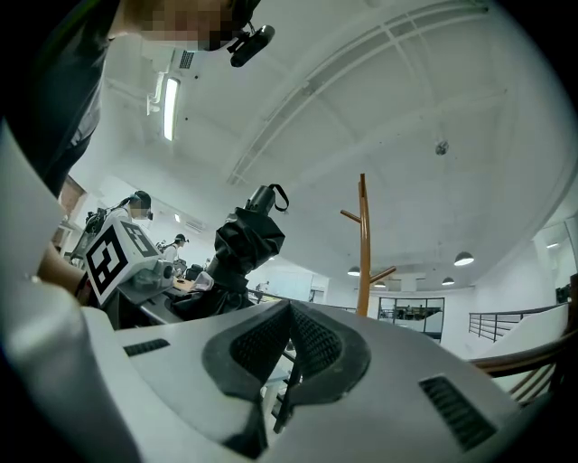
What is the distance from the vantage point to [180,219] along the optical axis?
6.013 m

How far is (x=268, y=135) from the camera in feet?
6.898

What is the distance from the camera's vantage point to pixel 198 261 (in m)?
6.383

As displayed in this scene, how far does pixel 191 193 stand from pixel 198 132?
4.974 ft

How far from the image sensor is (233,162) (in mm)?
2756

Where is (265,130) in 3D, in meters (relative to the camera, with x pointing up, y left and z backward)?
(1.761, 0.432, -2.029)

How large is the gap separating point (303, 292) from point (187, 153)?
241.33 inches

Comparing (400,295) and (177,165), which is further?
(400,295)

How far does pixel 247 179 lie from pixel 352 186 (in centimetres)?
268.8

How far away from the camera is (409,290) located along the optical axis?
14.957 feet

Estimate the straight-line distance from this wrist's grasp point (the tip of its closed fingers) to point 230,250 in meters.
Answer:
0.081

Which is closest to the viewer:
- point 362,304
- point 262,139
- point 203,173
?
point 362,304

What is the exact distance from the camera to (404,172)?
209.9 centimetres

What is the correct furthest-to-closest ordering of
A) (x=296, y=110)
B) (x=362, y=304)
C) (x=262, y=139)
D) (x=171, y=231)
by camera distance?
1. (x=171, y=231)
2. (x=262, y=139)
3. (x=296, y=110)
4. (x=362, y=304)

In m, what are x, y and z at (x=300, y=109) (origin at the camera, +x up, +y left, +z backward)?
(1.744, -0.148, -1.558)

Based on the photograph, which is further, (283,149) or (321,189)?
(321,189)

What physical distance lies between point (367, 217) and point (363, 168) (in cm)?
256.3

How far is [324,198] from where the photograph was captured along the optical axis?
3.472 m

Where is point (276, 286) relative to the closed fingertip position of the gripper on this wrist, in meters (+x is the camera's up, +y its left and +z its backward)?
(-2.275, 0.558, -5.515)

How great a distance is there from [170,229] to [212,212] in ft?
16.638

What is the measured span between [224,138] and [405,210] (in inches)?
180.03

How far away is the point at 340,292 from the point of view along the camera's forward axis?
18.231ft

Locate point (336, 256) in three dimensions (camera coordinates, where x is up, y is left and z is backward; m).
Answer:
(-0.990, -1.895, -5.353)

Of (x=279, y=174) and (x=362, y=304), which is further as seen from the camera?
(x=279, y=174)

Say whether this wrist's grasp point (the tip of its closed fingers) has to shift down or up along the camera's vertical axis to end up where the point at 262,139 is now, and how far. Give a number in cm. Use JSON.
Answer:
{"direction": "up", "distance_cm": 175.0}

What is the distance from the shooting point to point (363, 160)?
7.296 feet

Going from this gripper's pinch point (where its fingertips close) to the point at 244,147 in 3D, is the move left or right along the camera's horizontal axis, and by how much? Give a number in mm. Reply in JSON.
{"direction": "left", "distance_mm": 886}
